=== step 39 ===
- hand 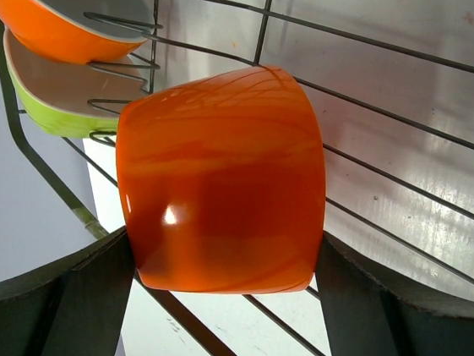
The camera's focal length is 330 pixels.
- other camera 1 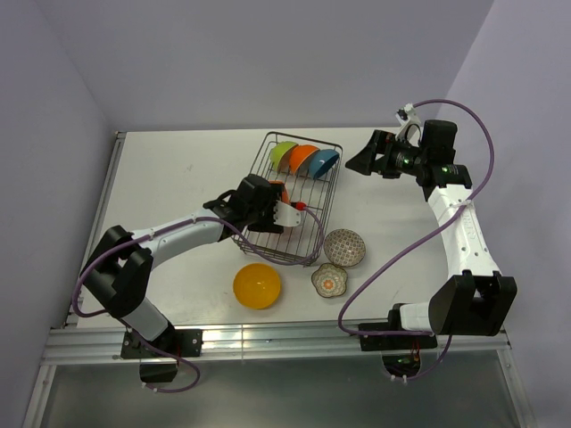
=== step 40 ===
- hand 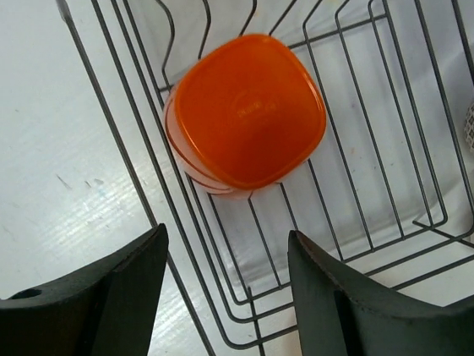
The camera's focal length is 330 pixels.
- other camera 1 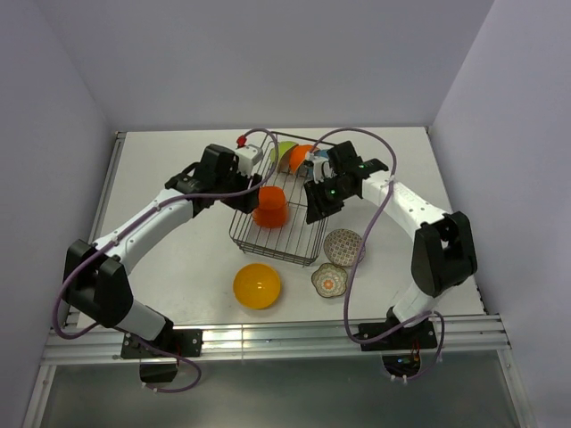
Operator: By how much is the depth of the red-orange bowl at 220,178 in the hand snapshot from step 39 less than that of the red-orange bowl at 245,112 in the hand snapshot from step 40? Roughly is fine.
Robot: 8 centimetres
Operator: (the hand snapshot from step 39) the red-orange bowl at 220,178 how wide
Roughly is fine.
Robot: approximately 7 centimetres
